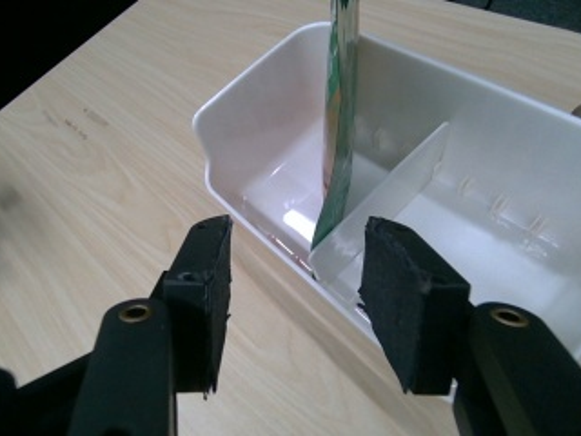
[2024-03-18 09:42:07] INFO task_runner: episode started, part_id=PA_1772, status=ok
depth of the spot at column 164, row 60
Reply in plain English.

The range from the camera to the spot at column 164, row 60 is 44.8 cm.

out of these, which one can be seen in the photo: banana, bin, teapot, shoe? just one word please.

bin

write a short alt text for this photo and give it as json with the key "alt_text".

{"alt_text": "open black gripper jaws in front of a white divided bin holding a thin green upright item"}

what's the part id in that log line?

the part id in the log line is PA_1772.

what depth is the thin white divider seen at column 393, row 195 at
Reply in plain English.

The depth at the thin white divider seen at column 393, row 195 is 26.6 cm.

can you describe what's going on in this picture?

a black two-fingered gripper is open over a light wood-grain surface, facing a white plastic bin. the bin has a divider inside, and a thin green packet-like item is standing upright in one of its sections.

